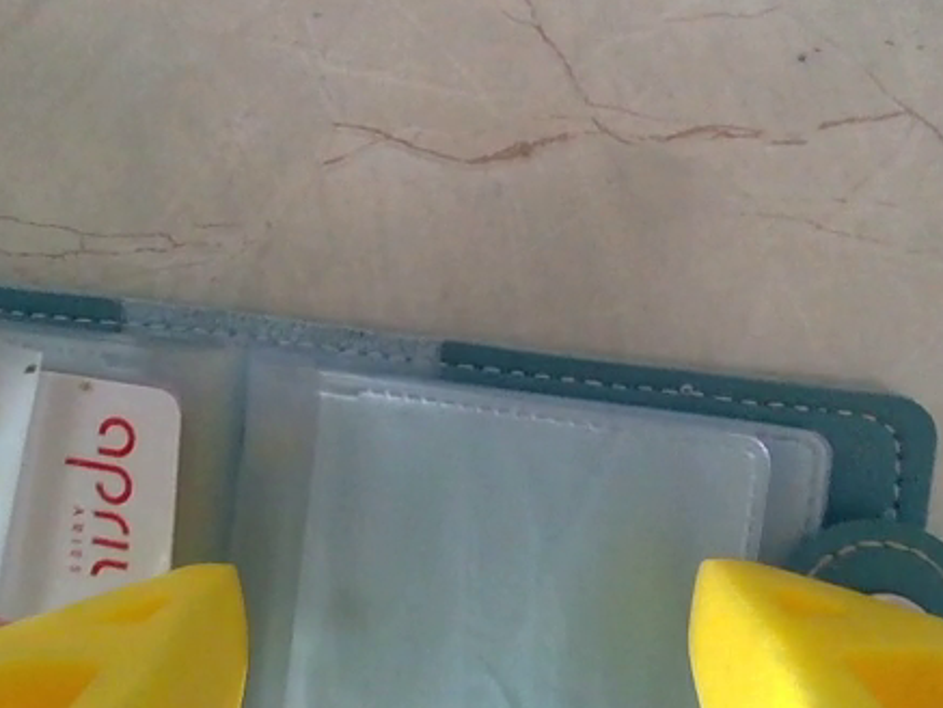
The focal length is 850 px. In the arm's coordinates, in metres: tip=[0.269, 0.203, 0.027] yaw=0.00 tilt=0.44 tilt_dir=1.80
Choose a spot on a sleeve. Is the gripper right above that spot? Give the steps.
Sleeve: pixel (527, 566)
Going straight down, the gripper lands at: (476, 562)
Error right in the image ≈ 0.006 m
Error up in the image ≈ 0.000 m
Image right, in the arm's axes = (cos(yaw), sin(yaw)) = (cos(0.00), sin(0.00)) = (1.000, 0.000)
Image up, in the arm's axes = (-sin(yaw), cos(yaw)) = (0.000, 1.000)
Move = error right · image right + error up · image up = 0.006 · (1.000, 0.000) + 0.000 · (0.000, 1.000) = (0.006, 0.000) m
Target = tip + move = (0.269, 0.203) + (0.006, 0.000) = (0.275, 0.203) m
Distance to move = √(0.006² + 0.000²) = 0.006 m
Lined up (within 0.02 m)? 0.006 < 0.02, so yes
